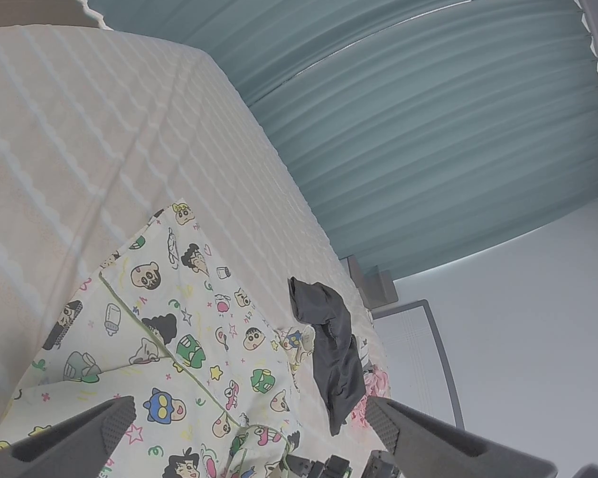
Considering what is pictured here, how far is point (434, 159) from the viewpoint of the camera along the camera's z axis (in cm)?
148.4

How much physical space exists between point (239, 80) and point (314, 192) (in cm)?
81.7

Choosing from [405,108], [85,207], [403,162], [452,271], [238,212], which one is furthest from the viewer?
[452,271]

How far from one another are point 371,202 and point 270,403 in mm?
1506

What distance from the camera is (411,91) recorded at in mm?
1268

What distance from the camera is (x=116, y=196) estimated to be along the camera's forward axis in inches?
11.56

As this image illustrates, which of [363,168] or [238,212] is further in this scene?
[363,168]

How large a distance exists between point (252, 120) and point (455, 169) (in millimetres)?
1295

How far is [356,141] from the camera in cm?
145.0

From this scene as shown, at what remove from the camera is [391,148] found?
1.462m

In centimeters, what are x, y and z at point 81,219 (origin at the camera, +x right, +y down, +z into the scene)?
(-25.9, -3.4, 22.8)

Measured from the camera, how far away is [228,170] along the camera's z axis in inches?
26.24

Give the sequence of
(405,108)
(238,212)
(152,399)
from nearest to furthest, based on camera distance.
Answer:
(152,399), (238,212), (405,108)

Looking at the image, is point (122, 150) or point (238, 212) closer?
point (122, 150)

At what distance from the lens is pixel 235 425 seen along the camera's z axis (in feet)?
0.999

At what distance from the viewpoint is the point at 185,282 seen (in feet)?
1.136

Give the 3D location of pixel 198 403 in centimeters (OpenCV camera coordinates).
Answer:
(-12.9, 22.0, 26.3)

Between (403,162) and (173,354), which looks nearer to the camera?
(173,354)

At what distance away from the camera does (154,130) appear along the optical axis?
42.7 cm

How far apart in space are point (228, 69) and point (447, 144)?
133.9 centimetres

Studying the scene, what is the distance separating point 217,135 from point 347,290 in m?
1.060

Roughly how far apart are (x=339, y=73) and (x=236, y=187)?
1.027 metres

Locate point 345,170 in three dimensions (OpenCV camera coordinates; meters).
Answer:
(0.297, -0.433, 1.557)
